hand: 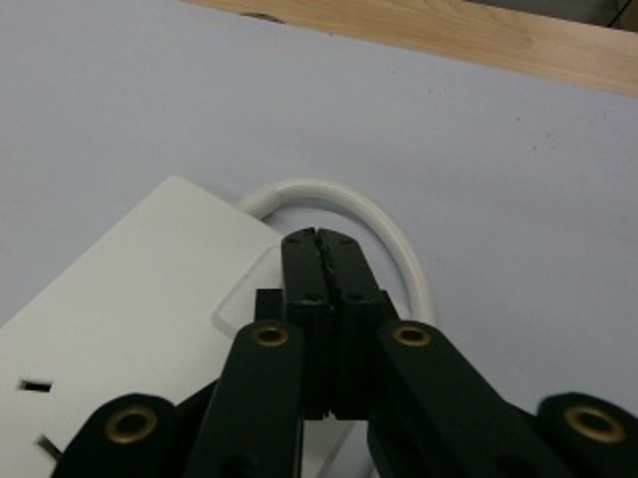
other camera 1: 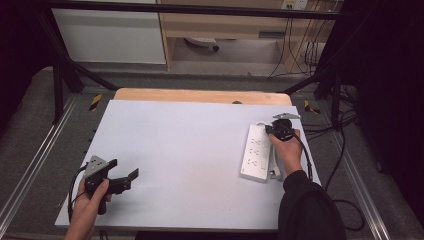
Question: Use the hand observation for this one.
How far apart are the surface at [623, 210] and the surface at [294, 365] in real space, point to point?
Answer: about 0.162 m

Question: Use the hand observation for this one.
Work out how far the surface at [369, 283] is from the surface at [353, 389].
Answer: about 0.019 m

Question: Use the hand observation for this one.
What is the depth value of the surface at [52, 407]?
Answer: about 0.094 m

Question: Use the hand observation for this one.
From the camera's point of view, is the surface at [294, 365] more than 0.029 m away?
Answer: yep

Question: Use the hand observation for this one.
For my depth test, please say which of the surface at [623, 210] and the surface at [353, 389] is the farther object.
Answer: the surface at [623, 210]

